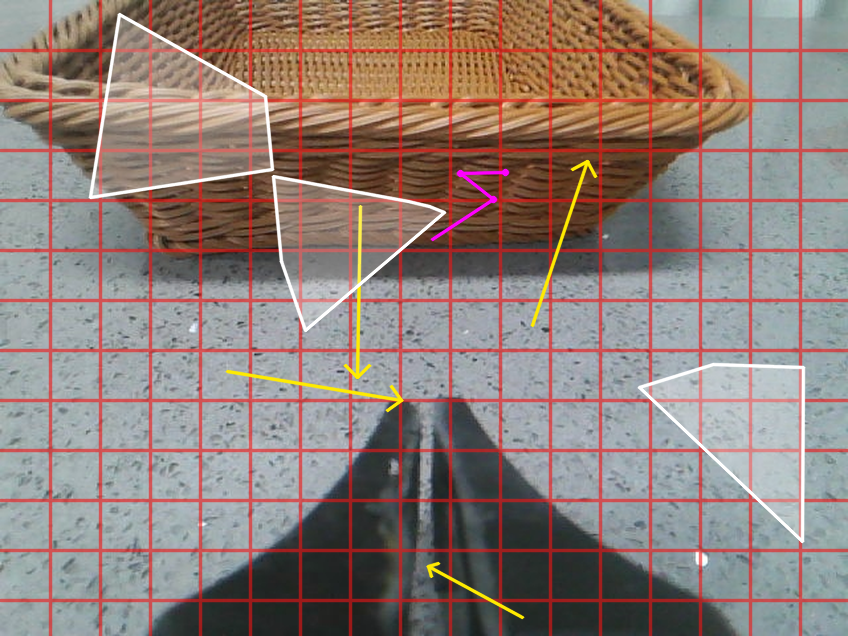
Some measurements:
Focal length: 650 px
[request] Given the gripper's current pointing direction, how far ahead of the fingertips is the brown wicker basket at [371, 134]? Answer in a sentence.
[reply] The brown wicker basket at [371, 134] is 0.091 m ahead.
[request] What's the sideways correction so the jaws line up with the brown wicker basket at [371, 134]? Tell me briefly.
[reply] 0.013 m left, more or less.
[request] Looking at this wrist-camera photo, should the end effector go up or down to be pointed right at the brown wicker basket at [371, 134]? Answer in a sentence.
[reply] Shift up, then it points at the brown wicker basket at [371, 134].
